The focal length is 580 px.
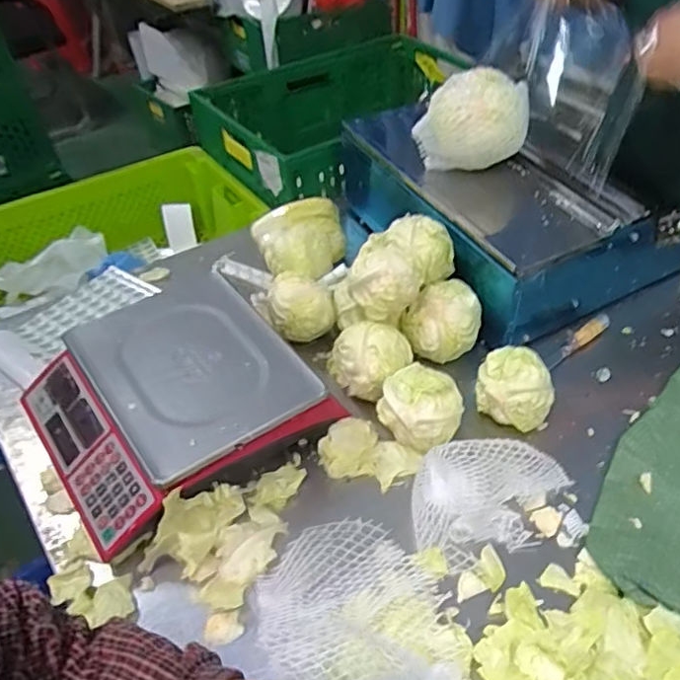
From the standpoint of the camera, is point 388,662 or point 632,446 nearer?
point 388,662

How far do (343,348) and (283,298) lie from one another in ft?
0.381

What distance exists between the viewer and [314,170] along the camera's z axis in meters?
1.102

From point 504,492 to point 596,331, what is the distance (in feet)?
1.148

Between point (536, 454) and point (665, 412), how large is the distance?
0.221 metres

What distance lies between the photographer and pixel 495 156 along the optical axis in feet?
2.870

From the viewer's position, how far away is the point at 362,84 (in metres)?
1.439

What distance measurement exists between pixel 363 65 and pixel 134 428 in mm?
1043

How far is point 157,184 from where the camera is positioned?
4.205ft

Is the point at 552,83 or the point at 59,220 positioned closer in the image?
the point at 552,83

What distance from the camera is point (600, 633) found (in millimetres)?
530

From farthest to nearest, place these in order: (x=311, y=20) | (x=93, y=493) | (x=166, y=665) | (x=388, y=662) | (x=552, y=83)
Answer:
(x=311, y=20) > (x=552, y=83) > (x=93, y=493) > (x=388, y=662) > (x=166, y=665)

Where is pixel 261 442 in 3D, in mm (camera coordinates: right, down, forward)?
(-86, 121, 672)

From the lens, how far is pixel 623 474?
0.681 meters

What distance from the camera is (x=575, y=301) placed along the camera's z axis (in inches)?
33.43

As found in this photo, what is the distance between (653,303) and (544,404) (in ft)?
1.310

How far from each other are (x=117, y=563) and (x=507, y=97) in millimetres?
782

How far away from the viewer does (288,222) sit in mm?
925

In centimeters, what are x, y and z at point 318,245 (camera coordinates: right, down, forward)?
(-2.6, -13.4, 91.0)

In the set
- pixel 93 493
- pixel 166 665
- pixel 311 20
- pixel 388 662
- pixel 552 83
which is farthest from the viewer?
pixel 311 20

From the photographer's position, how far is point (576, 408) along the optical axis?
779 millimetres

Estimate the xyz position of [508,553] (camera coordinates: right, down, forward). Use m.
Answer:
(0.196, 0.249, 0.631)

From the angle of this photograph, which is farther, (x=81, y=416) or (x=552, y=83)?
(x=552, y=83)
